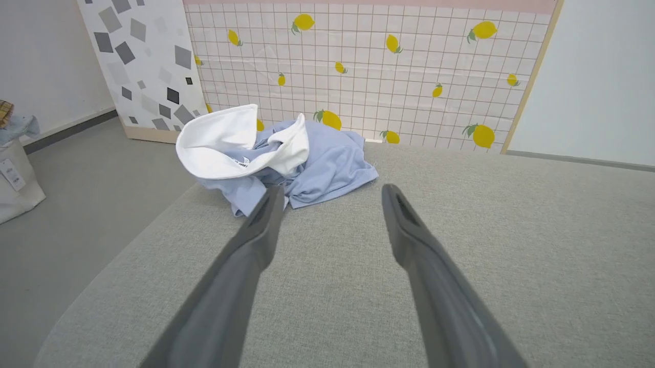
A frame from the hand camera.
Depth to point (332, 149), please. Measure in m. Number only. 0.355
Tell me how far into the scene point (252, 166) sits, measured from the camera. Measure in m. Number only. 0.303
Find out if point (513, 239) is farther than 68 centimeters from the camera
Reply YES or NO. NO
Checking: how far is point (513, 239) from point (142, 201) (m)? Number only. 1.130
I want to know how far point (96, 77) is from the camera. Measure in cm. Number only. 141.1
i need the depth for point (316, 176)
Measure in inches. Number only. 13.1
